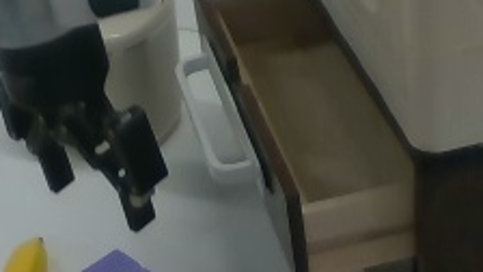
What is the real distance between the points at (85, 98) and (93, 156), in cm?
4.5
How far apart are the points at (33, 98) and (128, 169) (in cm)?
8.0
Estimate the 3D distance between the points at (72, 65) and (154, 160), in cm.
8.9
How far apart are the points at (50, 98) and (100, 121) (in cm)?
3.9
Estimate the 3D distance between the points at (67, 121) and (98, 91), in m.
0.034
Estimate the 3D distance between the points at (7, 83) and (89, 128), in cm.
6.4
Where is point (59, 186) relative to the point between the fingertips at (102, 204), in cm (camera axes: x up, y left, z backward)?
1.1, 3.4, -2.6
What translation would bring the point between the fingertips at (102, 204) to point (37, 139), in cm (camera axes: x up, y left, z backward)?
4.9, 4.6, 2.5
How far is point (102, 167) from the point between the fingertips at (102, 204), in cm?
7.7
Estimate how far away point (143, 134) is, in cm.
87.9
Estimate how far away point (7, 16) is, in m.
0.830
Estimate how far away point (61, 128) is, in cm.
90.3
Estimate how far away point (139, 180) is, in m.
0.883
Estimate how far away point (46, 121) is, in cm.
92.1
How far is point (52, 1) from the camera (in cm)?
82.7
